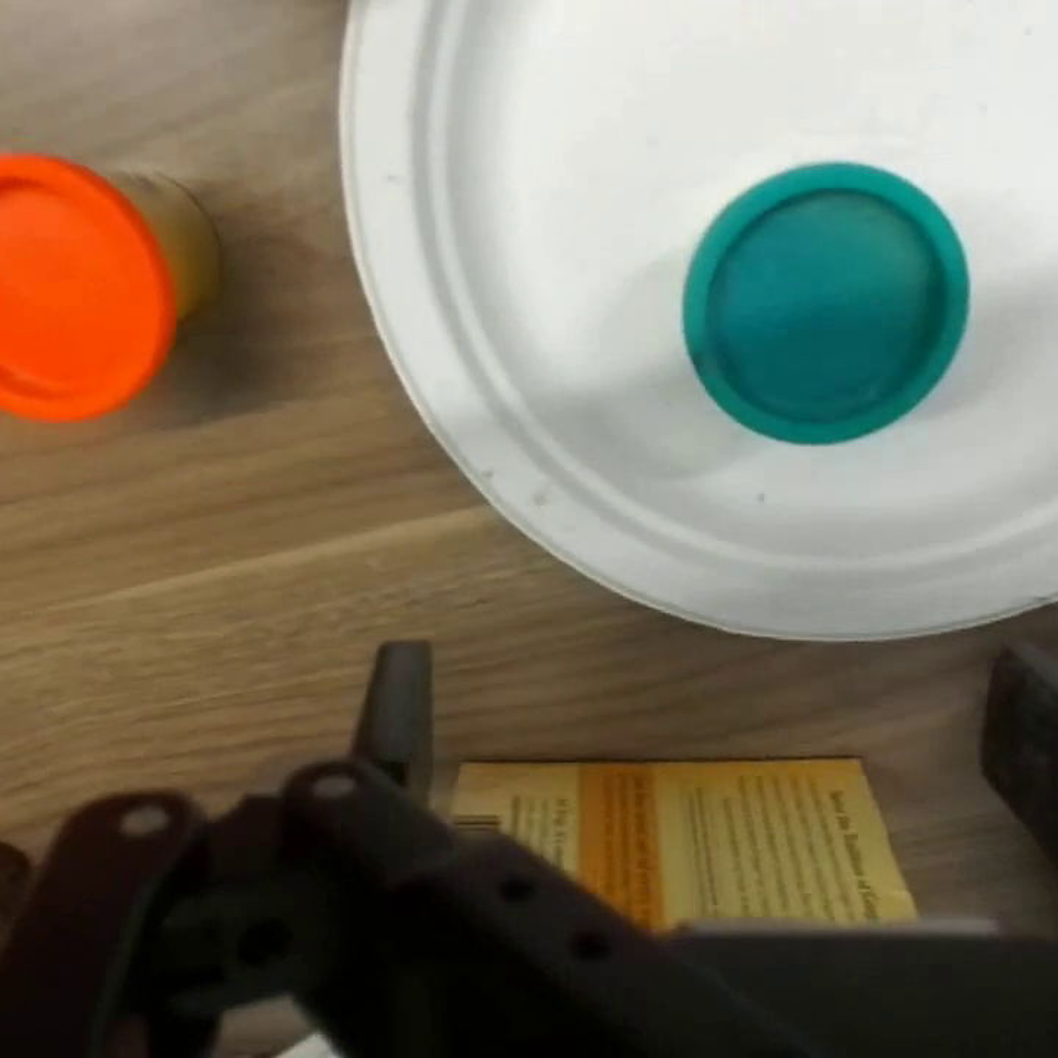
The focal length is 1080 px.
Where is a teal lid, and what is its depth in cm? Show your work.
Position in the image: (829, 274)
Opposite edges: (684, 303), (967, 303)
Span in the image = 967 - 684 = 283 px
Real span ~ 5.0 cm
Depth = focal length * real span / span in the image = 1080 * 5.0 / 283 = 19.1 cm
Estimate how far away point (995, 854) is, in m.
0.303
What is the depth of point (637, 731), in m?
0.298
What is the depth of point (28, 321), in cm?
21.4
